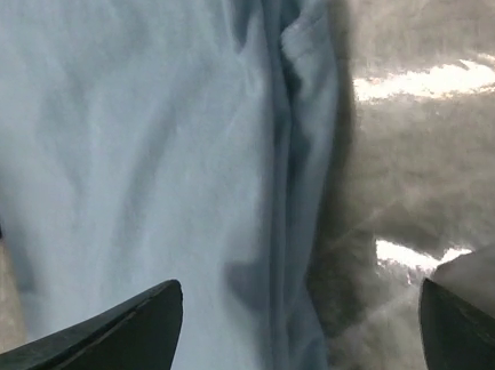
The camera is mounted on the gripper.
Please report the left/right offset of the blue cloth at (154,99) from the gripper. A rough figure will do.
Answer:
left: 6 centimeters
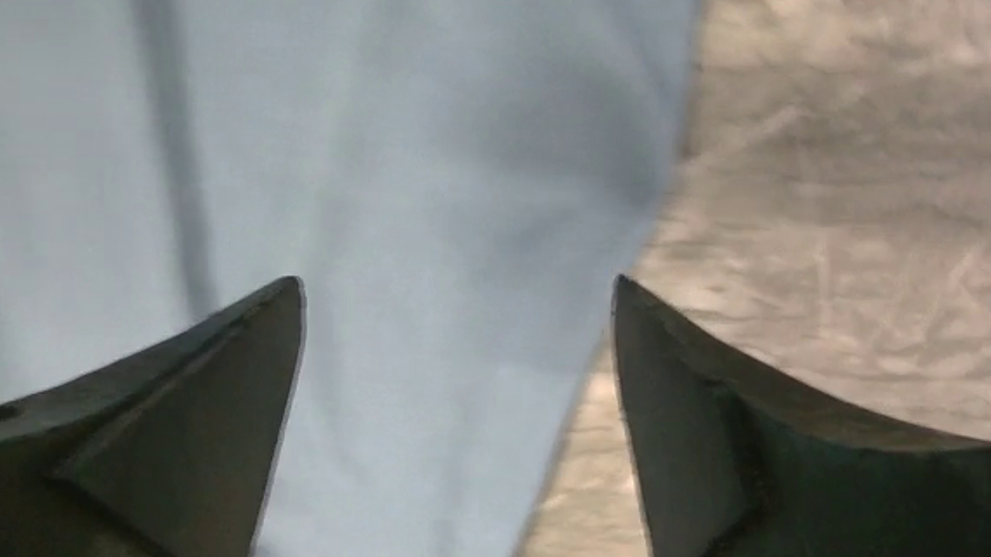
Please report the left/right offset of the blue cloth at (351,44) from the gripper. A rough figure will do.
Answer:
left: 3 centimeters
